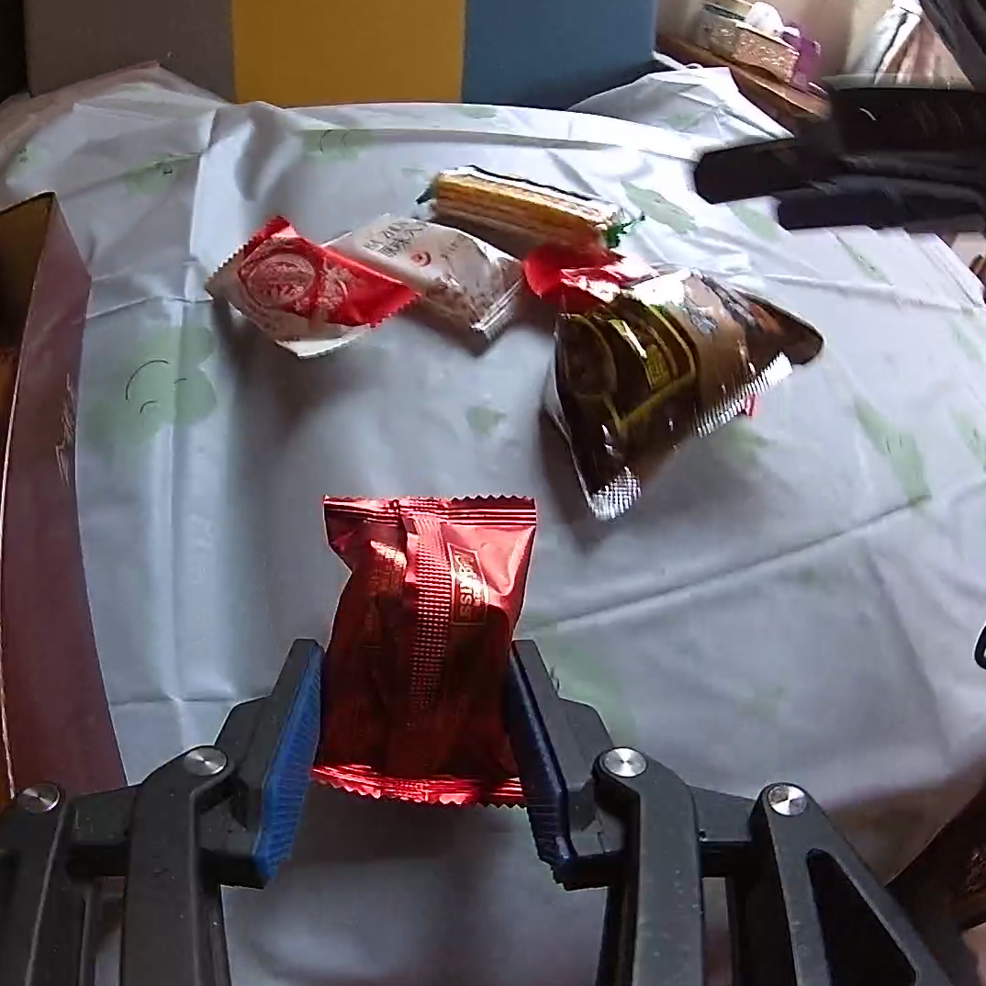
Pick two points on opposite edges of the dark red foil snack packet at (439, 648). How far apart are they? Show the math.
Physical size ≈ 3.8 cm
Opposite edges: (329, 644), (509, 651)
Size in pixels = √((509 - 329)² + (651 - 644)²) = 180 px
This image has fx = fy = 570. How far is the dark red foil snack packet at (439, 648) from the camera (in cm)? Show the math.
Distance = focal length · physical size / size in pixels = 570 · 3.8 / 180 = 12.0 cm
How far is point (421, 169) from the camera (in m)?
0.29
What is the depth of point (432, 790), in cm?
10.8
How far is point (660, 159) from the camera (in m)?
0.36
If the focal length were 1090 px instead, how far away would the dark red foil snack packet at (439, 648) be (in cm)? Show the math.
Distance = focal length · physical size / size in pixels = 1090 · 3.8 / 180 = 23.0 cm
